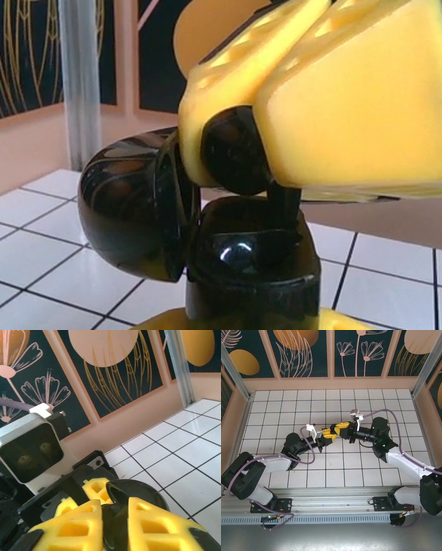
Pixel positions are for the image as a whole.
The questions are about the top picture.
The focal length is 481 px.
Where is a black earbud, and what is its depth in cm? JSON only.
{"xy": [234, 150], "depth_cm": 8.0}
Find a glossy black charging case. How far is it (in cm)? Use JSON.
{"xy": [250, 320], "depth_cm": 6.4}
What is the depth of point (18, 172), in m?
0.730
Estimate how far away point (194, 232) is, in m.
0.079
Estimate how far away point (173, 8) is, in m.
0.728
